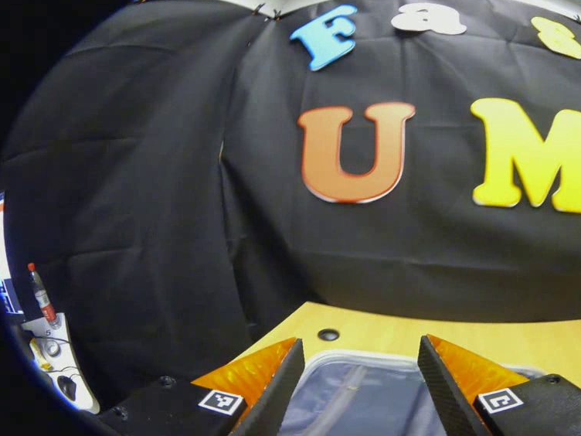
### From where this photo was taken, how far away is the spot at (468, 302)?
I'd estimate 42.5 cm.

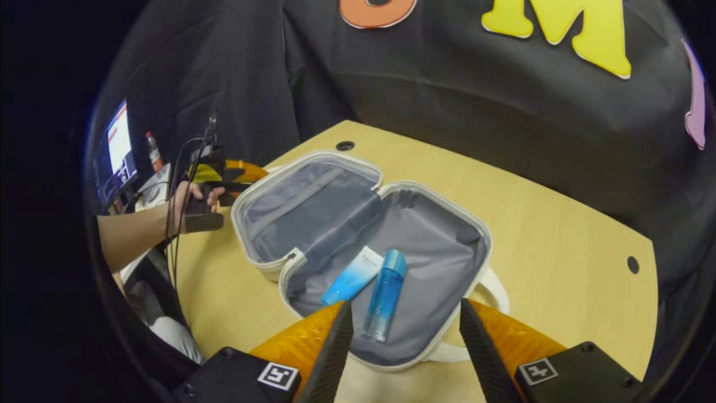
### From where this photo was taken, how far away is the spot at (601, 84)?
I'd estimate 35.7 cm.

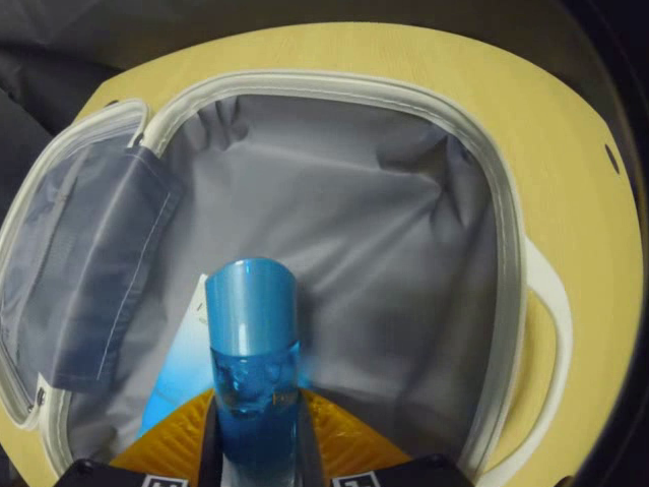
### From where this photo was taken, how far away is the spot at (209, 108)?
I'd estimate 18.5 cm.

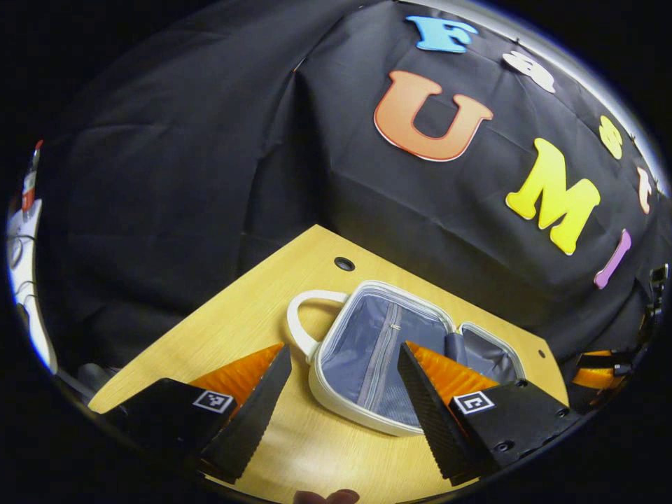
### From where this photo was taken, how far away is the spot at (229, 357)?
I'd estimate 19.8 cm.

